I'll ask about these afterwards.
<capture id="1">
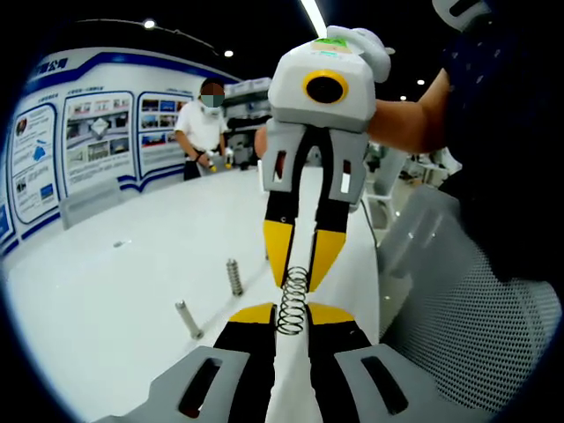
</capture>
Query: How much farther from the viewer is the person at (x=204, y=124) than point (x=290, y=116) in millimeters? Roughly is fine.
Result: Roughly 1132 mm
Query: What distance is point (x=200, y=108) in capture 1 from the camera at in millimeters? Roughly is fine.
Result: Roughly 1197 mm
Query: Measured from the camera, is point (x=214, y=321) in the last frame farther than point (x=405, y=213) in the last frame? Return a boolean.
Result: False
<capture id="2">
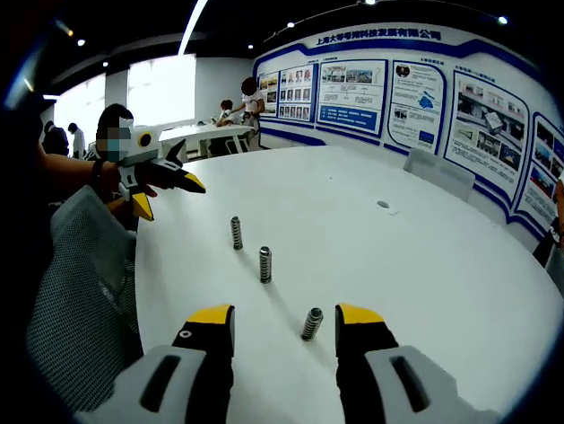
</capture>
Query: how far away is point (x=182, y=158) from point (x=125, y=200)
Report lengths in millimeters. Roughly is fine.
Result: Roughly 2217 mm
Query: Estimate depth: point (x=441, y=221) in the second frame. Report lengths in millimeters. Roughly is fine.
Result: Roughly 420 mm
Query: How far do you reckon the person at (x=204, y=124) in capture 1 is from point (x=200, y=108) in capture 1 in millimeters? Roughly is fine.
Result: Roughly 138 mm
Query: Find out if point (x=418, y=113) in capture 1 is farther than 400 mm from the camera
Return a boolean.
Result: False
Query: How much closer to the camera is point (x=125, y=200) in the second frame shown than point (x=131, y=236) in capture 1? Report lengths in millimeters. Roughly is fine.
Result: 206 mm
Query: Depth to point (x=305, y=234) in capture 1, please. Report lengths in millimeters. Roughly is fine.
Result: Roughly 427 mm
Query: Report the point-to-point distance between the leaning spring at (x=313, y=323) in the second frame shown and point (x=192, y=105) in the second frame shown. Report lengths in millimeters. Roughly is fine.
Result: Roughly 4783 mm
